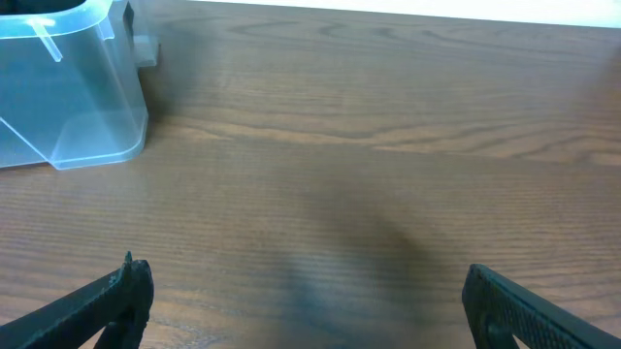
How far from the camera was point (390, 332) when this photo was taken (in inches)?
8.08

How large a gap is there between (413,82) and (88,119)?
1.176 ft

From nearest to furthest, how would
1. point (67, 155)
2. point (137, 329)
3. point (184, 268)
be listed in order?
point (137, 329), point (184, 268), point (67, 155)

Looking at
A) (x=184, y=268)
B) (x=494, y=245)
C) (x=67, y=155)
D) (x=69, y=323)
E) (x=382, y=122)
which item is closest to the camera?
(x=69, y=323)

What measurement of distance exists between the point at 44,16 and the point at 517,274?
36.6 cm

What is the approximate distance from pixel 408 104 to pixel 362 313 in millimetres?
255

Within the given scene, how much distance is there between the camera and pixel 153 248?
9.33 inches

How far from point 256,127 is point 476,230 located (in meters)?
0.23

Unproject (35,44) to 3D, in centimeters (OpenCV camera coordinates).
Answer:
(-17.2, -8.2, 19.7)

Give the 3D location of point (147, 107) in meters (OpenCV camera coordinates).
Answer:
(-0.180, -0.074, 0.351)

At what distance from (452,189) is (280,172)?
6.28 inches

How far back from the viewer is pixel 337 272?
0.23 m

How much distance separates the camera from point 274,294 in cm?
21.9

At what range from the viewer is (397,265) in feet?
0.78

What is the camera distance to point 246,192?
0.907 feet

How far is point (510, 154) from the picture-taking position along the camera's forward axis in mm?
324

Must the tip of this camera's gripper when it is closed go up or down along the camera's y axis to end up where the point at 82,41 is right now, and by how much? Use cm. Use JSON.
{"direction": "up", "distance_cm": 12.3}

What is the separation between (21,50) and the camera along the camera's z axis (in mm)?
198

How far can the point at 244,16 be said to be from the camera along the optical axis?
0.52 metres

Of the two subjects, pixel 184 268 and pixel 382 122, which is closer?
pixel 184 268

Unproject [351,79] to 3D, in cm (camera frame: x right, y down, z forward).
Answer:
(5.7, -12.2, 40.6)

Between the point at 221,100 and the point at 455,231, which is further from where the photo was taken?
the point at 221,100

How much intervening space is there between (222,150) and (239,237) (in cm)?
10.1

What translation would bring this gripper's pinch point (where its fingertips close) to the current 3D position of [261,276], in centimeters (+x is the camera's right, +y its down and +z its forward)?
(-3.3, 4.0, 13.1)

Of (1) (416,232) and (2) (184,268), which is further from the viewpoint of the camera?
(1) (416,232)

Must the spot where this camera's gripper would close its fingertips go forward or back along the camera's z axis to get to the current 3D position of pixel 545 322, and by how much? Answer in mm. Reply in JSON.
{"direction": "back", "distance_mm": 30}

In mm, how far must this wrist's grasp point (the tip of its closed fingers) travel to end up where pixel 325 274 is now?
141
